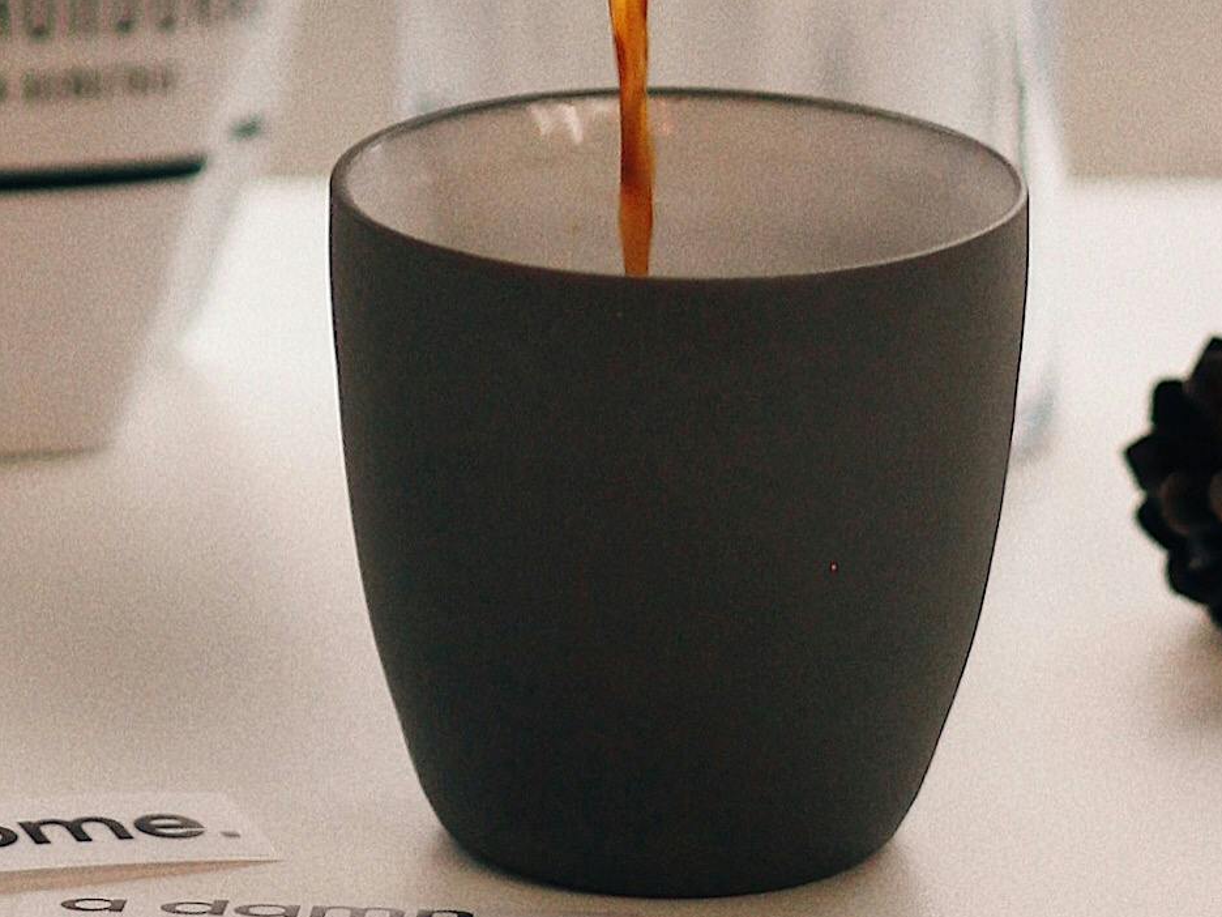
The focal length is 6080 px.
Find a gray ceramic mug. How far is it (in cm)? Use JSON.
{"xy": [675, 472], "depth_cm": 70.3}
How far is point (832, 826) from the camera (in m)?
0.72
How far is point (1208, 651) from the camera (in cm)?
79.8
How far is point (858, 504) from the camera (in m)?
0.71
